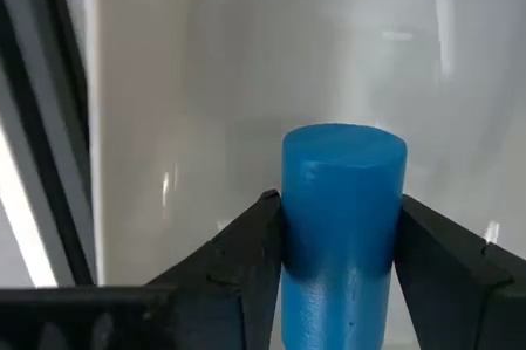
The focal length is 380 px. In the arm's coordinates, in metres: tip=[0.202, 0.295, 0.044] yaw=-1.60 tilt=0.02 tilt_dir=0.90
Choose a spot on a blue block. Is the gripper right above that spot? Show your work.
Blue block: at (342, 192)
Spot straight below the gripper: (338, 208)
Error right in the image ≈ 0.000 m
Error up in the image ≈ 0.015 m
Image right, in the arm's axes = (cos(yaw), sin(yaw)) = (cos(-1.60), sin(-1.60)) = (-0.029, -1.000)
Image up, in the arm's axes = (-sin(yaw), cos(yaw)) = (1.000, -0.029)
Move = error right · image right + error up · image up = 0.000 · (-0.029, -1.000) + 0.015 · (1.000, -0.029) = (0.015, 0.000) m
Goal = tip + move = (0.202, 0.295) + (0.015, 0.000) = (0.217, 0.295) m
Length of the move = √(0.015² + 0.000²) = 0.015 m
Lined up (within 0.02 m)? 0.015 < 0.02, so yes
